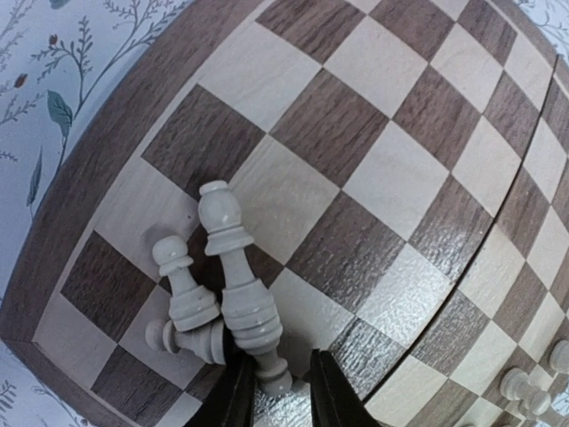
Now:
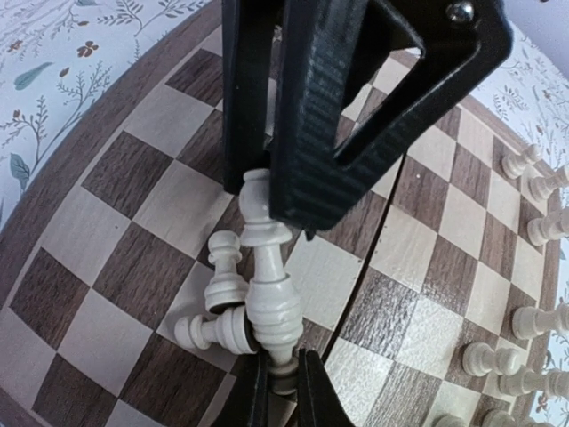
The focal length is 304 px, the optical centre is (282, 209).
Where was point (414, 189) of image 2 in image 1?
[520, 209]
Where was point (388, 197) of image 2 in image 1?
[495, 216]
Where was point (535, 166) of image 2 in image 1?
out of view
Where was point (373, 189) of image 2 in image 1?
[483, 204]
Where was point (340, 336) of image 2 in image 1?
[411, 354]
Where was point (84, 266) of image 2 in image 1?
[148, 259]
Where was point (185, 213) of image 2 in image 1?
[277, 208]
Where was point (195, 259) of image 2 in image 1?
[284, 265]
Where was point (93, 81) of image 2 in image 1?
[151, 0]
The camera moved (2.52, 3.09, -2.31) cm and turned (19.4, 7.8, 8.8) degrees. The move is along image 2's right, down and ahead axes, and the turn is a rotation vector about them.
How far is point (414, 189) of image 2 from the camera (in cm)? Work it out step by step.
Same point in image 1: (520, 209)
Lens distortion: too large to triangulate
Depth ≈ 13.4 cm
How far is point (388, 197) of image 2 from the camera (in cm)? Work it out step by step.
Same point in image 1: (495, 216)
Lens distortion: too large to triangulate
Depth ≈ 13.0 cm
